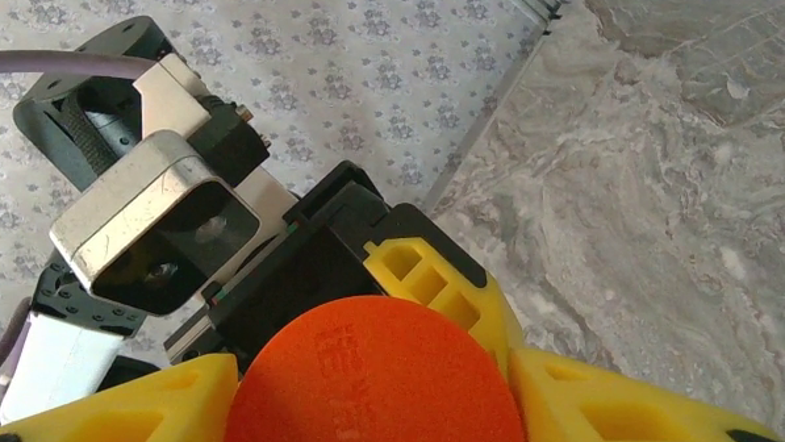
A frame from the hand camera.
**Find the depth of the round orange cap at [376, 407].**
about 3.1 inches

